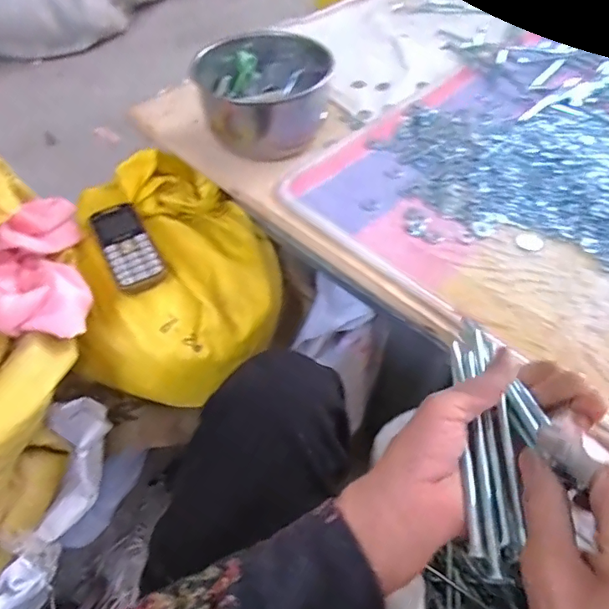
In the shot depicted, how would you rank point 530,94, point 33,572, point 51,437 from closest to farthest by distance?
point 33,572 < point 51,437 < point 530,94

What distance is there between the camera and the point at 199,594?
29.2 cm

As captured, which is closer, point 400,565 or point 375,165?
point 400,565

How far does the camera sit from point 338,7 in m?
0.905

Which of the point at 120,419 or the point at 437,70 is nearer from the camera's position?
the point at 120,419

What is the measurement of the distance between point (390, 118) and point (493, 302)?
32.4 cm

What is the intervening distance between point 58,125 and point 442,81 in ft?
4.420

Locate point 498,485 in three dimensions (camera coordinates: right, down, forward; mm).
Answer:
(117, 109, 299)

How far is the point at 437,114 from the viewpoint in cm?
66.3

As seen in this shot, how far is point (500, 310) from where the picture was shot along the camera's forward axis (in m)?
0.463

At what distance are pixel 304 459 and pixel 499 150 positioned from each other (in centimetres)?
41.5

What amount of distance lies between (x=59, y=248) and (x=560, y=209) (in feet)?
1.824

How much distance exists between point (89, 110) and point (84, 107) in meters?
0.026

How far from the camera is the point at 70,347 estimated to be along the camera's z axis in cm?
51.4

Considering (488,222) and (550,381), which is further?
(488,222)

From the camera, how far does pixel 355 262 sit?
505 millimetres

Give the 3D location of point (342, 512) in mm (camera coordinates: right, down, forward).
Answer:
(23, 127, 302)

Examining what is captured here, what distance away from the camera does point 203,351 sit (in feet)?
1.846

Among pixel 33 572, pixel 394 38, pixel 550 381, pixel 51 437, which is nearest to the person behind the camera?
pixel 550 381

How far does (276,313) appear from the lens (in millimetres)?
620

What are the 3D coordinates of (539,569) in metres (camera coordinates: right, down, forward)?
(0.114, 0.128, 0.240)

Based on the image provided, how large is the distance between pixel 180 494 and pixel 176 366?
167mm

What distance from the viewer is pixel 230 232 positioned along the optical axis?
657 mm
